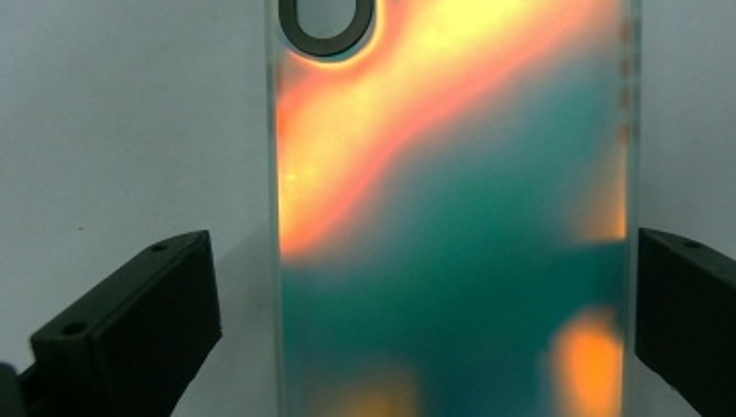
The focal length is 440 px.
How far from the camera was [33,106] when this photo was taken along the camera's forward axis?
0.376ft

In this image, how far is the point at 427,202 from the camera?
10.1cm

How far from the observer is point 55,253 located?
116mm

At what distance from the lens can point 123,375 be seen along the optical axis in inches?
2.46

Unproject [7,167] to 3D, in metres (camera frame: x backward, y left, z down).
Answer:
(-0.116, 0.094, -0.011)

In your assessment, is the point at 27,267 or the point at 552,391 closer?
the point at 552,391

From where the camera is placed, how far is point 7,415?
5.1cm

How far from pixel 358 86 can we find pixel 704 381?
0.086 m

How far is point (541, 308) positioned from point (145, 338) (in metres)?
0.071

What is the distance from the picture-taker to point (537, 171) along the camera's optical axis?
3.86 inches

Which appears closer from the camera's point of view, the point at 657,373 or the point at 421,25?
the point at 657,373

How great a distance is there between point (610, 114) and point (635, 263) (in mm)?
34

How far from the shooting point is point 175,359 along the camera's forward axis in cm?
7.4

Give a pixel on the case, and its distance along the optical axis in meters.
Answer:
[450, 226], 0.099 meters

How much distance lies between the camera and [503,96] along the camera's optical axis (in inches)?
3.85

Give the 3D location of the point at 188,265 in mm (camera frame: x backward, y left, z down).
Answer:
(-78, 32, 10)

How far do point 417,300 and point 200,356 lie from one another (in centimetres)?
4.3
